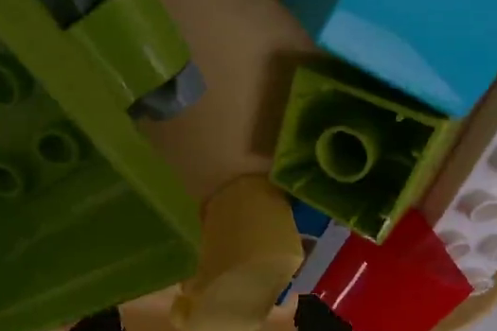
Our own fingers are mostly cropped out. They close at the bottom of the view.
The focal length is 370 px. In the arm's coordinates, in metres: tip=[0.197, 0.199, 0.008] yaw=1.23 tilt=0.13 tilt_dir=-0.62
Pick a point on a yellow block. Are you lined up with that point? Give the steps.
Yellow block: pixel (240, 261)
Where the gripper would land: (211, 306)
Error right in the picture ≈ 0.007 m
Error up in the picture ≈ 0.015 m
Picture right, in the arm's axes = (cos(yaw), sin(yaw)) = (cos(1.23), sin(1.23)) = (0.334, 0.942)
Picture up, in the arm's axes = (-sin(yaw), cos(yaw)) = (-0.942, 0.334)
Move = error right · picture right + error up · picture up = 0.007 · (0.334, 0.942) + 0.015 · (-0.942, 0.334) = (-0.012, 0.012) m
Goal = tip + move = (0.197, 0.199) + (-0.012, 0.012) = (0.185, 0.211) m
Distance to move = √((-0.012)² + 0.012²) = 0.017 m
Lined up (within 0.02 m)? 0.017 < 0.02, so yes
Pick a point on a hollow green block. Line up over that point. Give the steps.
Hollow green block: pixel (352, 155)
Where the gripper would land: (211, 306)
Error right in the picture ≈ 0.033 m
Error up in the picture ≈ 0.038 m
Picture right, in the arm's axes = (cos(yaw), sin(yaw)) = (cos(1.23), sin(1.23)) = (0.334, 0.942)
Picture up, in the arm's axes = (-sin(yaw), cos(yaw)) = (-0.942, 0.334)
Move = error right · picture right + error up · picture up = 0.033 · (0.334, 0.942) + 0.038 · (-0.942, 0.334) = (-0.025, 0.044) m
Goal = tip + move = (0.197, 0.199) + (-0.025, 0.044) = (0.172, 0.243) m
Distance to move = √((-0.025)² + 0.044²) = 0.051 m
Lined up to begin with (within 0.02 m)? 0.051 ≥ 0.02, so no
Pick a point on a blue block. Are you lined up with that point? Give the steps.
Blue block: pixel (414, 34)
Where the gripper would land: (211, 306)
Error right in the picture ≈ 0.033 m
Error up in the picture ≈ 0.068 m
Picture right, in the arm's axes = (cos(yaw), sin(yaw)) = (cos(1.23), sin(1.23)) = (0.334, 0.942)
Picture up, in the arm's axes = (-sin(yaw), cos(yaw)) = (-0.942, 0.334)
Move = error right · picture right + error up · picture up = 0.033 · (0.334, 0.942) + 0.068 · (-0.942, 0.334) = (-0.053, 0.054) m
Goal = tip + move = (0.197, 0.199) + (-0.053, 0.054) = (0.144, 0.253) m
Distance to move = √((-0.053)² + 0.054²) = 0.076 m
Lined up (within 0.02 m)? 0.076 ≥ 0.02, so no
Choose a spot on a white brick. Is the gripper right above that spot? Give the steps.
White brick: pixel (483, 203)
Where the gripper would land: (211, 306)
Error right in the picture ≈ 0.079 m
Error up in the picture ≈ 0.015 m
Picture right, in the arm's axes = (cos(yaw), sin(yaw)) = (cos(1.23), sin(1.23)) = (0.334, 0.942)
Picture up, in the arm's axes = (-sin(yaw), cos(yaw)) = (-0.942, 0.334)
Move = error right · picture right + error up · picture up = 0.079 · (0.334, 0.942) + 0.015 · (-0.942, 0.334) = (0.012, 0.079) m
Goal = tip + move = (0.197, 0.199) + (0.012, 0.079) = (0.209, 0.278) m
Distance to move = √(0.012² + 0.079²) = 0.080 m
Lined up (within 0.02 m)? 0.080 ≥ 0.02, so no
